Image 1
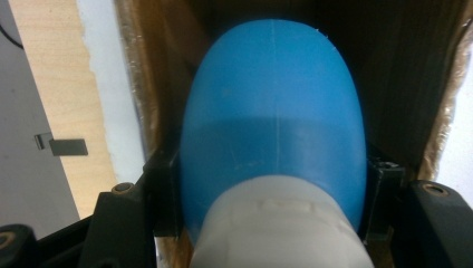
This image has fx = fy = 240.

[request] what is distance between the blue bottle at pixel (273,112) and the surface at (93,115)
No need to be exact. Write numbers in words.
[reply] Eleven inches
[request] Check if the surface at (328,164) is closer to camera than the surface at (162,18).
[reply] Yes
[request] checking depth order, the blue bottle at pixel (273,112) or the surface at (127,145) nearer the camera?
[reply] The blue bottle at pixel (273,112)
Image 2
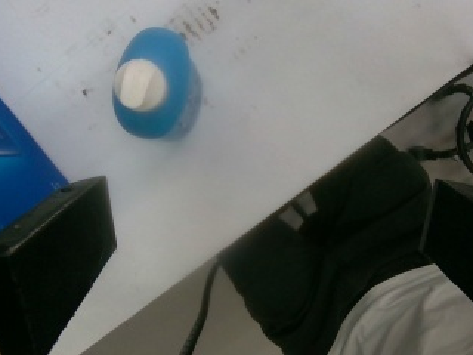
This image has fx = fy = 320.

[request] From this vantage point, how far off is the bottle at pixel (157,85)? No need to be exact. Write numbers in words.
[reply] Eight inches
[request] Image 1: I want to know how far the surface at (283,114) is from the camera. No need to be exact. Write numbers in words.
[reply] Three inches
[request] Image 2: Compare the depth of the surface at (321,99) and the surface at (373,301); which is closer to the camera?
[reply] The surface at (321,99)
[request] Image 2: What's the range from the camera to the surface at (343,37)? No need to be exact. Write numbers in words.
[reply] Fifteen inches
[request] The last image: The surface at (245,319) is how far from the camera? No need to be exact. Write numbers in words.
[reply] Forty-nine inches
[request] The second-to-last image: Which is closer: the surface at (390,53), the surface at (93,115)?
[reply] The surface at (390,53)
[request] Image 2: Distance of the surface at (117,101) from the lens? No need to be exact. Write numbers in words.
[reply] Eight inches
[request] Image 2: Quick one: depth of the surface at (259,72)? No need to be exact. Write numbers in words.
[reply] Fifteen inches
